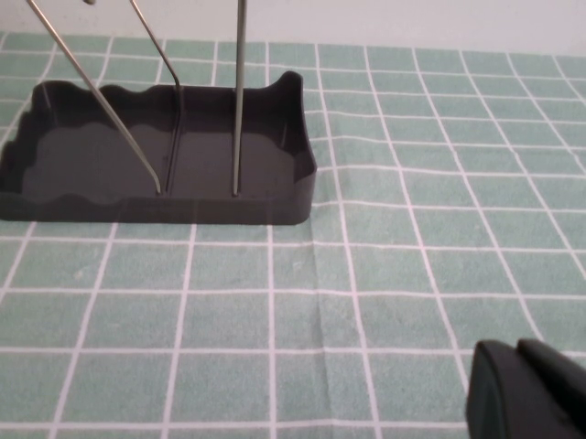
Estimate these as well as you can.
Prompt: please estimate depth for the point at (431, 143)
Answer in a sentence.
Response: I'd say 434 millimeters.

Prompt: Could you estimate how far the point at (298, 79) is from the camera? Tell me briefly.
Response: Roughly 421 millimeters.

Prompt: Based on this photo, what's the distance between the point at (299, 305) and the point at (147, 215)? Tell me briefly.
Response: Straight line: 111 millimeters.

